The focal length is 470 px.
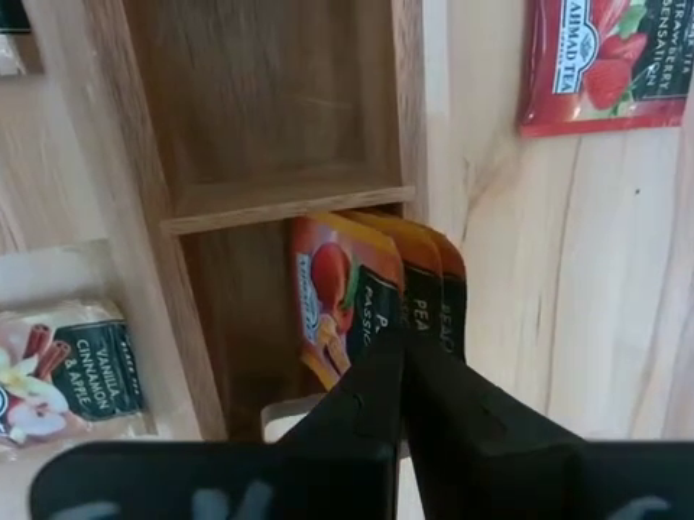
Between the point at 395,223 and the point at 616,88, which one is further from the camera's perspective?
the point at 616,88

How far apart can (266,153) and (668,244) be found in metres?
0.197

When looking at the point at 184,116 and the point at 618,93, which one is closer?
the point at 184,116

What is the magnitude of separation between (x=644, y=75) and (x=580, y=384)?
0.498ft

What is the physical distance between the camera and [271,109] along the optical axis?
15.8cm

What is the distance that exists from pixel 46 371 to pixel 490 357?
18.8 cm

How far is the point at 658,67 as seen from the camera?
0.613ft

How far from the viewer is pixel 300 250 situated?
0.153 metres

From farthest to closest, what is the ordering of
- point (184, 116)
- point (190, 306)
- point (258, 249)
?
point (258, 249) → point (184, 116) → point (190, 306)

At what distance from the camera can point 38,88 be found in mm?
147

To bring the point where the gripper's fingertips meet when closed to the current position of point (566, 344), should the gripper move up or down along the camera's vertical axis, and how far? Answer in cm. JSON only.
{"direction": "down", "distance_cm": 2.3}

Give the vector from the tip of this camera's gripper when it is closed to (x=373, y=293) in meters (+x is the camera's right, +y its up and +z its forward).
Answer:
(-0.005, 0.011, 0.014)

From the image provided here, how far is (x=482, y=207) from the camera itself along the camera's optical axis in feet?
0.642

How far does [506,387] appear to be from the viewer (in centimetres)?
23.4

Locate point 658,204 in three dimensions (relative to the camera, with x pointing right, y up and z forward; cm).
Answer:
(14.5, 2.6, 21.5)

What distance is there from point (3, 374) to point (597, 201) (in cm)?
25.0

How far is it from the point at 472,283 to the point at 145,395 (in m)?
0.145

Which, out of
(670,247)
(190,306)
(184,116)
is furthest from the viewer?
(670,247)

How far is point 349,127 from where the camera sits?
16.3 cm

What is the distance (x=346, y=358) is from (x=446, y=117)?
10.1cm

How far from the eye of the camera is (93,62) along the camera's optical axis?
5.85 inches

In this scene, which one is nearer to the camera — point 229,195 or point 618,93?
point 229,195

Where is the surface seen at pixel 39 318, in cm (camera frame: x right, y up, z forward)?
(-11.0, -2.1, 16.9)

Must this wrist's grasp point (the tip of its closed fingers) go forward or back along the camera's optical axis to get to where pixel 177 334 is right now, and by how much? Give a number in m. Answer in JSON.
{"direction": "forward", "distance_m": 0.027}

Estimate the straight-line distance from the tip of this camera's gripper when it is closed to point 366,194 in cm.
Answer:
4.5

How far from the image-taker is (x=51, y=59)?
14.6 cm

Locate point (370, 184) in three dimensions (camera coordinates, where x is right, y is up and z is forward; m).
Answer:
(0.007, 0.022, 0.138)
